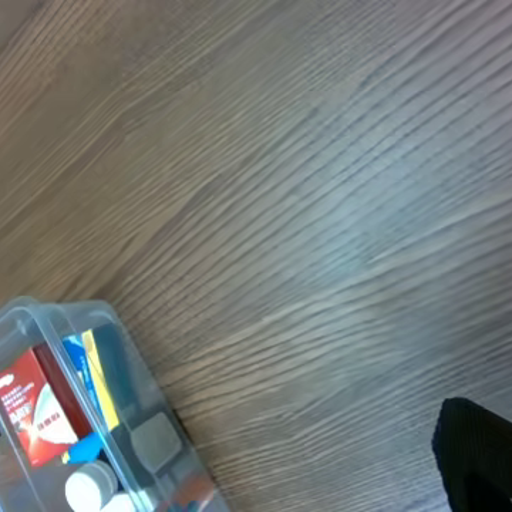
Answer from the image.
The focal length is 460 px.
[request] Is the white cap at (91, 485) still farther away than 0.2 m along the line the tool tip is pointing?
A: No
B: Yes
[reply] A
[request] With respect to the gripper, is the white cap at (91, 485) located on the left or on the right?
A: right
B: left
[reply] B
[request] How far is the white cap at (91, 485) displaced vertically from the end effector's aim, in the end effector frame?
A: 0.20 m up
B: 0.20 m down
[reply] B
